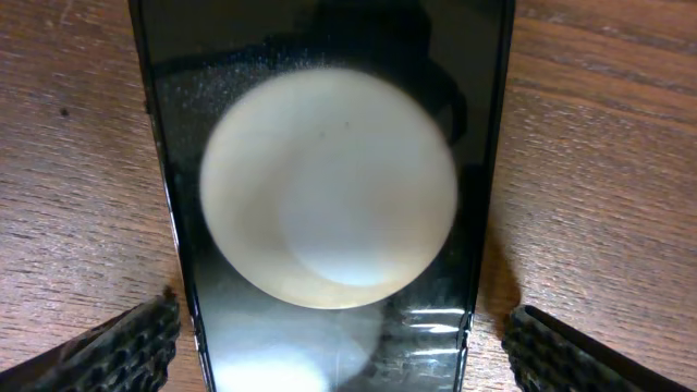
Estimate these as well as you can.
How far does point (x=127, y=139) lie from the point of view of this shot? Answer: 8.0 cm
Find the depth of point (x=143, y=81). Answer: 7.5 cm
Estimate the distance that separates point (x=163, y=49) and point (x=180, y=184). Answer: 2.8 cm
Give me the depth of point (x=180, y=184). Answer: 7.9 cm
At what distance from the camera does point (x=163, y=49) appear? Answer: 7.0 cm
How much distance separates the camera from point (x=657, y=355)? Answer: 10.3 cm
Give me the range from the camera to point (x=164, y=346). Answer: 8.9 cm
